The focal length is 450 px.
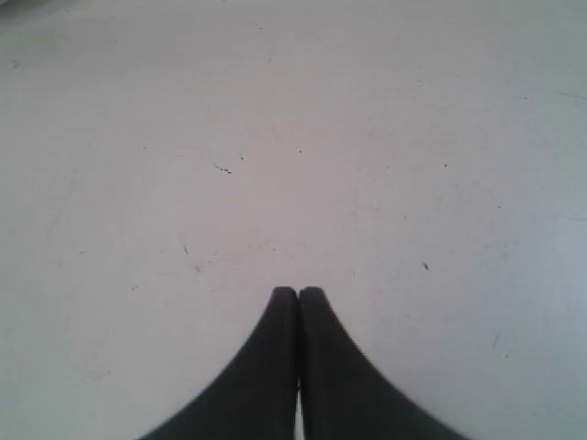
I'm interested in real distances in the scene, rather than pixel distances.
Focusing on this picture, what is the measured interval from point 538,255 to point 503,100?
0.453ft

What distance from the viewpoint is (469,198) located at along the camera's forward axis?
10.41 inches

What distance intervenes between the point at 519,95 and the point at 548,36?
0.327 ft

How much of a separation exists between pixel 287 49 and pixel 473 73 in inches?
6.08

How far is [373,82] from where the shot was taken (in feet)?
1.158

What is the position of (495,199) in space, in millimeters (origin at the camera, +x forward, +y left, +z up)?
(263, -118, 0)

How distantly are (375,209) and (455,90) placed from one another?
0.137 meters

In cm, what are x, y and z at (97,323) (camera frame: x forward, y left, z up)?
(22.2, 9.5, -6.0)

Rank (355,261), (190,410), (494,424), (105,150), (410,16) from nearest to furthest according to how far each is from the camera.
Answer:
1. (190,410)
2. (494,424)
3. (355,261)
4. (105,150)
5. (410,16)

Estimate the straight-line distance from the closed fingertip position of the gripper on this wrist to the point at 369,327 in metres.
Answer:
0.102

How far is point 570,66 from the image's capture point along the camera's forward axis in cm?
35.2

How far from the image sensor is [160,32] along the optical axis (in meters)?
0.430

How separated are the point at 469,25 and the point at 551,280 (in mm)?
269

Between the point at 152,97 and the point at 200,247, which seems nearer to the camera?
the point at 200,247

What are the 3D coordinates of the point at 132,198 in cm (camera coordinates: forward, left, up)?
(27.9, 9.8, 0.1)

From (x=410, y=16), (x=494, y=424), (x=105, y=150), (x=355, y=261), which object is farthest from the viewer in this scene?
(x=410, y=16)

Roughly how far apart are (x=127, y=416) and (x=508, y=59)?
0.360m

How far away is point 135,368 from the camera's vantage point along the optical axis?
0.205 metres

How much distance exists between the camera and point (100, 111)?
345mm

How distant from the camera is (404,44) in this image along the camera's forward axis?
1.279ft

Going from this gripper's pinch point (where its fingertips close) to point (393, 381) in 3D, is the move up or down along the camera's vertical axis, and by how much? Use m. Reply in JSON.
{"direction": "down", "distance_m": 0.046}

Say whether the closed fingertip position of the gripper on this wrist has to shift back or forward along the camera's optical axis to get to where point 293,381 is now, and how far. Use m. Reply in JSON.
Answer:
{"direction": "back", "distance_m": 0.037}

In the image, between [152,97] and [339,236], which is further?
[152,97]

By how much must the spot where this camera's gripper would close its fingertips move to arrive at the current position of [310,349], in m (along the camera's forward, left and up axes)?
(-0.033, -0.002, 0.003)

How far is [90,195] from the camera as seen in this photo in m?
0.282

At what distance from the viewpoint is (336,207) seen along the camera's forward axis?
265 mm
